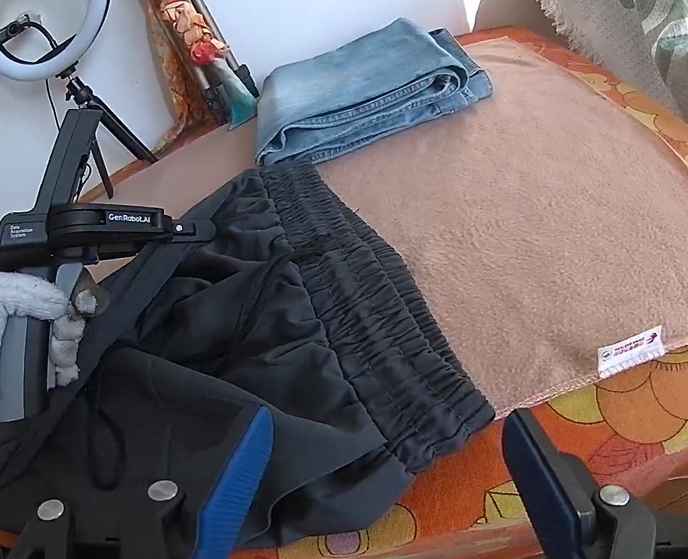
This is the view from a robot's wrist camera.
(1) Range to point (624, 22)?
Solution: 0.355 m
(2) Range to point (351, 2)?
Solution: 0.537 m
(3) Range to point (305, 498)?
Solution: 0.174 m
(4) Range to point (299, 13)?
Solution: 0.537 m
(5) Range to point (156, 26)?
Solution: 0.496 m
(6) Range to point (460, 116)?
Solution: 0.374 m
